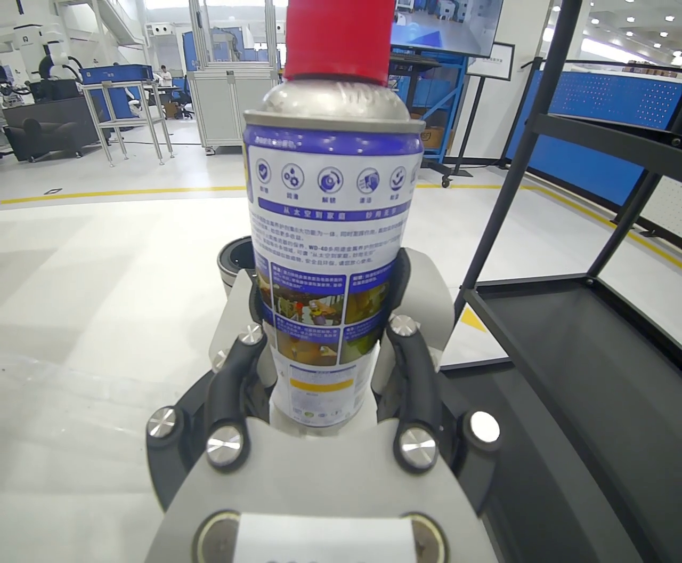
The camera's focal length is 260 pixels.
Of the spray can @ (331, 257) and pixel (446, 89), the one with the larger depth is pixel (446, 89).
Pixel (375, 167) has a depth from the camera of 7.1 cm.
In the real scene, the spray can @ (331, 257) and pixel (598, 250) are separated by 214.2 cm, point to point.
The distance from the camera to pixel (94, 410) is 15.2 cm.
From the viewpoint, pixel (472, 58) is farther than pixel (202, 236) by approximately 194.3 cm.
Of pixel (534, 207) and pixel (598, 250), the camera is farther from pixel (534, 207).
